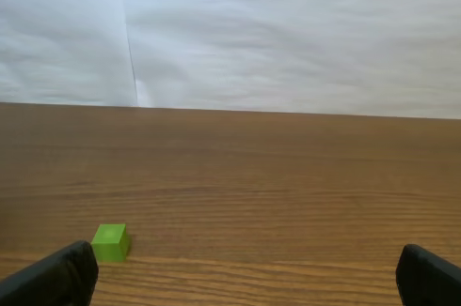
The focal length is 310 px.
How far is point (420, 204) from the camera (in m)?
0.395
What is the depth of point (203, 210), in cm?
37.3
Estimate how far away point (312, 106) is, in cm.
63.3
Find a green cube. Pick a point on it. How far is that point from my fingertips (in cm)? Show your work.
Where the fingertips would meet: pixel (246, 260), depth ≈ 9.9 cm
Green cube: pixel (111, 237), depth ≈ 30.3 cm
Ahead = object depth - fingertip depth = 30.3 - 9.9 = 20.4 cm
Right of the fingertips ≈ -13.2 cm
Down from the fingertips ≈ 4.1 cm
Distance = √(ahead² + right² + down²) = √(20.4² + (-13.2)² + 4.1²) = 24.6 cm
